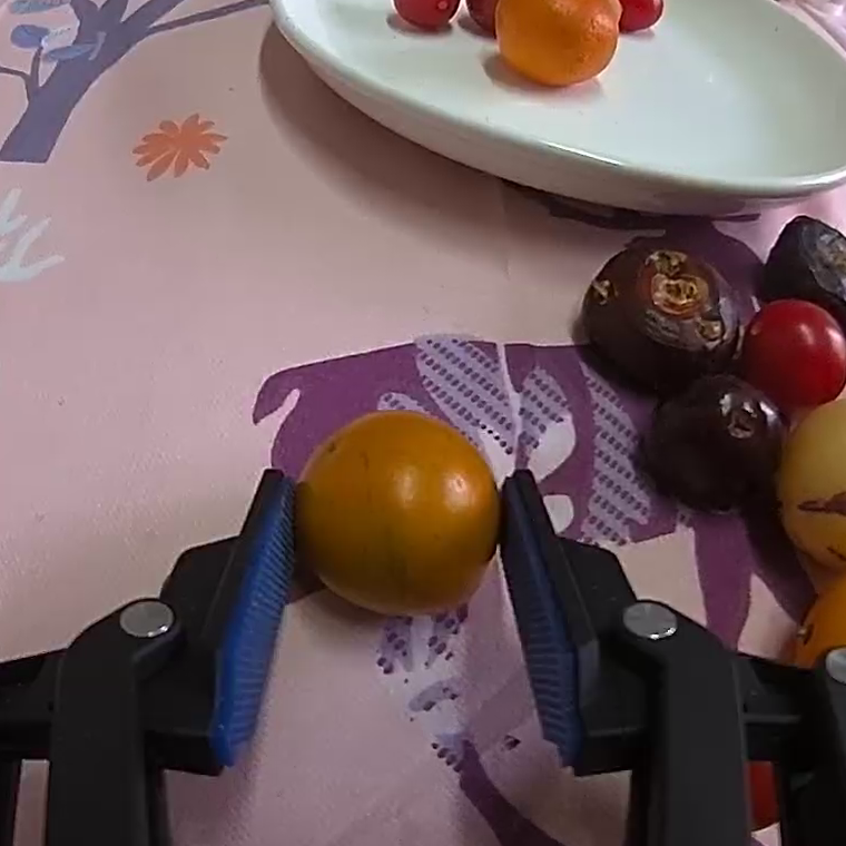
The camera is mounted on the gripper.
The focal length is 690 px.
Side to side, the width of the small orange-green citrus located at 401,512 is about 34mm.
The small orange-green citrus located at 401,512 sits 102mm from the camera.
